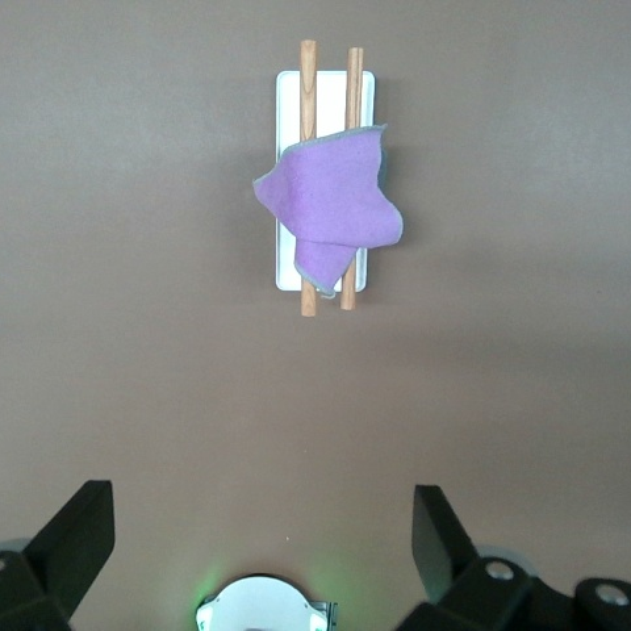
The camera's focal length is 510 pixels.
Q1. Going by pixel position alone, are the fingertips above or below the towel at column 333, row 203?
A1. The fingertips appear below the towel at column 333, row 203 in the 2D image.

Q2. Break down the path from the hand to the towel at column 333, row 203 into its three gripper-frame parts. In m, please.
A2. The move is 0.042 m to the right, 0.142 m up and 0.308 m forward.

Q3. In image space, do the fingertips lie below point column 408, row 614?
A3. No.

